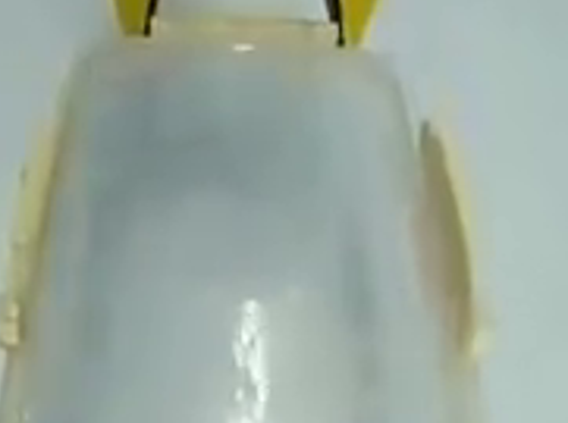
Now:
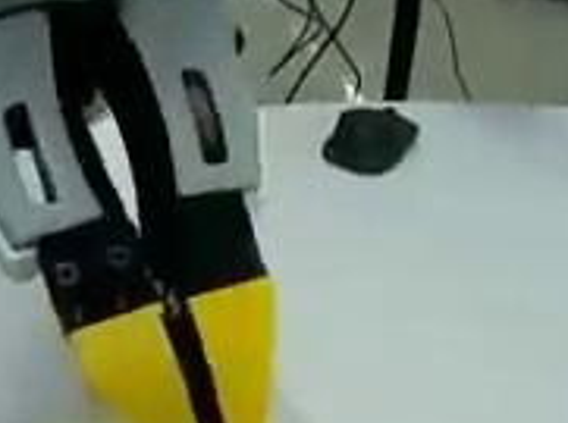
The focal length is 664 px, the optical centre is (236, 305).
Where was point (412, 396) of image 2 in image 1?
[468, 100]
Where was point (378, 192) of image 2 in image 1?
out of view
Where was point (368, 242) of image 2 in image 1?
out of view
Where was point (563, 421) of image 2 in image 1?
out of view
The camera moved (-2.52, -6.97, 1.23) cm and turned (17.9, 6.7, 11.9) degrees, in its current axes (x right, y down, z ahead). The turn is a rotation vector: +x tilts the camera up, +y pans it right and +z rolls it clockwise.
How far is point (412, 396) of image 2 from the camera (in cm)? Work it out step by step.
In image 1: (468, 100)
Lens distortion: too large to triangulate
Estimated depth ≈ 34.2 cm
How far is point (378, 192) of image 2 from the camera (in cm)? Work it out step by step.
In image 1: out of view, so can't triangulate
Estimated depth ≈ 49.6 cm
